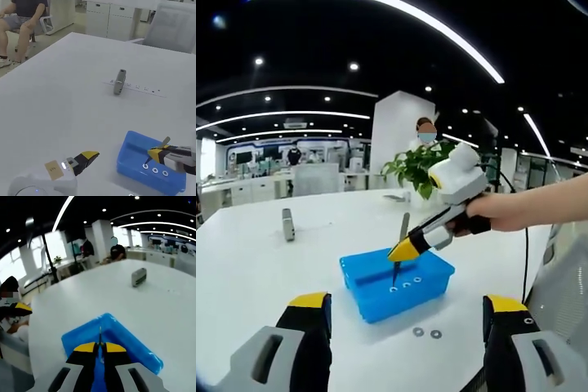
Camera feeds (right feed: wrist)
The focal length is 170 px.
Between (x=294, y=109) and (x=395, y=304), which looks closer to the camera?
(x=395, y=304)

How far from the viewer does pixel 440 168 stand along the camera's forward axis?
0.235 metres

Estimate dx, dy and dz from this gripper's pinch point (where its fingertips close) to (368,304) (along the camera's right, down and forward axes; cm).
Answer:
(-4.7, 6.7, 7.8)

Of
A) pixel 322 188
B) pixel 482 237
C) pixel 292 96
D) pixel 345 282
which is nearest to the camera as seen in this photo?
pixel 345 282

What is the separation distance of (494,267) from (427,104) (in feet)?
11.240

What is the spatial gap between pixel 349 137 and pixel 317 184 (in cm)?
388.3

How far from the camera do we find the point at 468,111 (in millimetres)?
3385

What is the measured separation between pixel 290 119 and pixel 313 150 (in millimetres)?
1304

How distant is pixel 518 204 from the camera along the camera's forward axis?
0.180m

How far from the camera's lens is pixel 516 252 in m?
0.398

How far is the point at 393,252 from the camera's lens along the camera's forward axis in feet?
0.792

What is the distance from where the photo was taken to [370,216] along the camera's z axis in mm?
694

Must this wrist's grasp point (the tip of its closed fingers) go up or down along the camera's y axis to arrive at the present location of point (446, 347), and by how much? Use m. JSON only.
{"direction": "down", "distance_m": 0.129}

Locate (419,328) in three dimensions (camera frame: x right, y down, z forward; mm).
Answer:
(35, 189, 191)

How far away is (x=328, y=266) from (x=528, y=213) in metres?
0.382

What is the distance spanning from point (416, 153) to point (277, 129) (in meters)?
5.405

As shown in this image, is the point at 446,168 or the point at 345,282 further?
the point at 345,282

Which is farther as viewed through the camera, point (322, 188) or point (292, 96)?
point (292, 96)

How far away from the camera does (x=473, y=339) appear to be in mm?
156

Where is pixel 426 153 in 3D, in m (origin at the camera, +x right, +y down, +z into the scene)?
(0.157, -0.200, 0.768)

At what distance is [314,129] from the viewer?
15.252 ft

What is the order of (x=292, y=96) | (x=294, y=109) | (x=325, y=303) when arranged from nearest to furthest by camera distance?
(x=325, y=303), (x=292, y=96), (x=294, y=109)

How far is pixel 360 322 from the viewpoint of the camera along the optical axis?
0.200 metres

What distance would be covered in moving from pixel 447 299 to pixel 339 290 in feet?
0.638

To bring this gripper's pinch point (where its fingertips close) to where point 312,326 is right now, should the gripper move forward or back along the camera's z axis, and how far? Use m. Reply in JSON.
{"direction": "back", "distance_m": 0.047}

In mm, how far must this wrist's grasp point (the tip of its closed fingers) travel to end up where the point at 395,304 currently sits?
132

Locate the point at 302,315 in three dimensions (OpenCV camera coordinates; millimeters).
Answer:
(-52, 63, 68)
